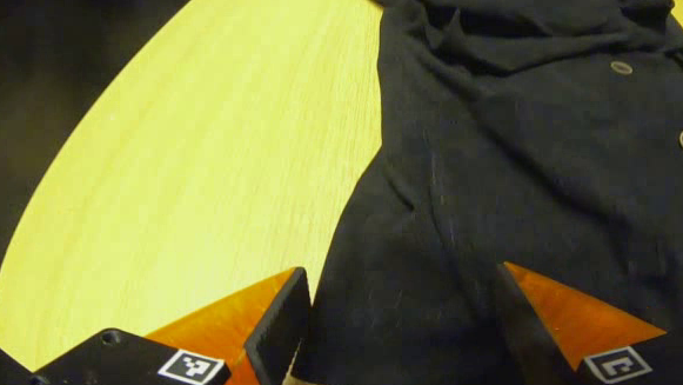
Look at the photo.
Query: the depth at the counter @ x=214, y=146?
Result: Roughly 23.6 cm from the viewpoint.
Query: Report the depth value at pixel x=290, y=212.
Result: It's roughly 20.4 cm from the lens.
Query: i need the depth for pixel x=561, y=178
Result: It's about 17.1 cm away.
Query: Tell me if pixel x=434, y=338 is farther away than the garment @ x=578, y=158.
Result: no
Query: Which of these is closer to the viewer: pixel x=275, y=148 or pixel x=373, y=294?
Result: Pixel x=373, y=294, it seems.
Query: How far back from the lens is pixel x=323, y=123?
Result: Looks like 24.0 cm.
